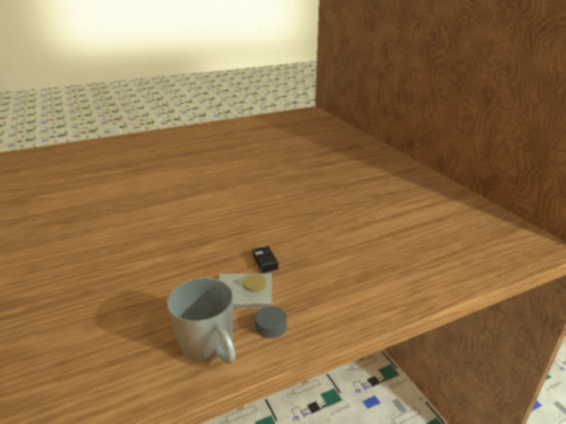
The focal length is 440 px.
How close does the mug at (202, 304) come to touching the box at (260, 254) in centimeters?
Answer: 12.8 centimetres.
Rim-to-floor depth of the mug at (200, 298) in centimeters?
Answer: 7.6 centimetres.
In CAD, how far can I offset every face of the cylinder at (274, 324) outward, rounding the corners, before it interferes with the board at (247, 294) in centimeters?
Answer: 1.8 centimetres.
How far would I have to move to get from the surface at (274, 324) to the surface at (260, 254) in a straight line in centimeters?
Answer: 16.9 centimetres.
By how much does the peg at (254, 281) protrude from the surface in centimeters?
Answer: 0.7 centimetres.
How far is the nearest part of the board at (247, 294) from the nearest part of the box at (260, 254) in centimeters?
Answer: 1.0 centimetres.
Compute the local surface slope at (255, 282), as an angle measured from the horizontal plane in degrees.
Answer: 2 degrees.
